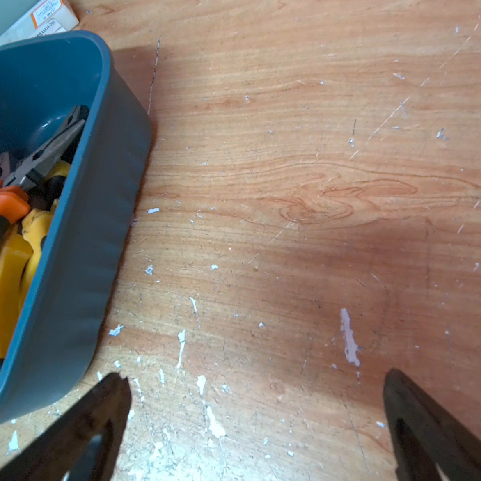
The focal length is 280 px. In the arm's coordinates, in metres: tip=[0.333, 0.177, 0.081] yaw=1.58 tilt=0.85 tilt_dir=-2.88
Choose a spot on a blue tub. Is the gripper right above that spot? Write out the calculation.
Blue tub: at (11, 100)
Where the gripper would land: (287, 367)
Offset right in the image ≈ -0.241 m
Offset up in the image ≈ 0.201 m
Image right, in the arm's axes = (cos(yaw), sin(yaw)) = (cos(1.58), sin(1.58)) = (-0.009, 1.000)
Image up, in the arm's axes = (-sin(yaw), cos(yaw)) = (-1.000, -0.009)
Move = offset right × image right + offset up × image up = -0.241 × (-0.009, 1.000) + 0.201 × (-1.000, -0.009) = (-0.199, -0.243) m
Goal = tip + move = (0.333, 0.177) + (-0.199, -0.243) = (0.134, -0.066) m
Length of the move = √((-0.199)² + (-0.243)²) = 0.314 m
Lined up (within 0.02 m)? 0.314 ≥ 0.02, so no
